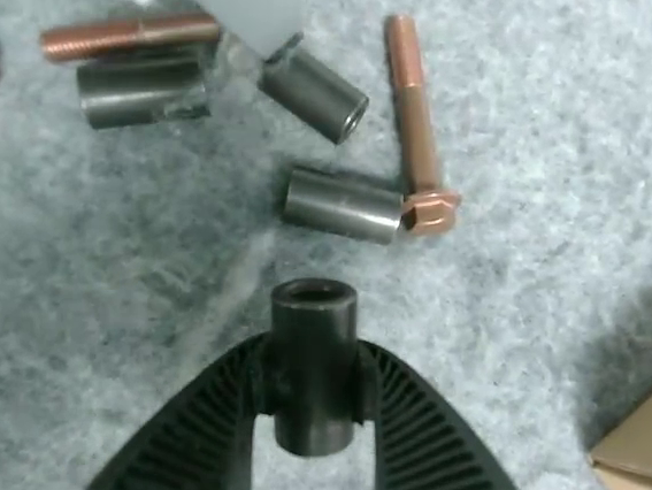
how far is it the bolt at pixel 412,115 to the dark sleeve at pixel 312,369
Give it in cm. No need to be exact.
10 cm

What's the range from the camera to the bolt at pixel 412,115? Give it in cm. No need to be exact.
17 cm

the depth at the dark sleeve at pixel 312,369? Give it in cm. No need to be exact.
11 cm

From the camera, how far is point 45,30? Give it in cm. No need to be exact.
16 cm

